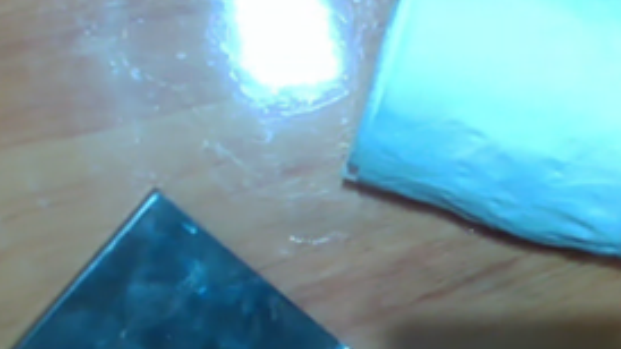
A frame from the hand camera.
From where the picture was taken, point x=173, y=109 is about 0.388 metres away.
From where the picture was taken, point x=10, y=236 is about 0.389 metres away.
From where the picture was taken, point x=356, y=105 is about 0.387 metres away.
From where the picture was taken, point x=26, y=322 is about 0.390 metres away.
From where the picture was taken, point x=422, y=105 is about 0.303 metres away.
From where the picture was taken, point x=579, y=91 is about 0.299 metres away.
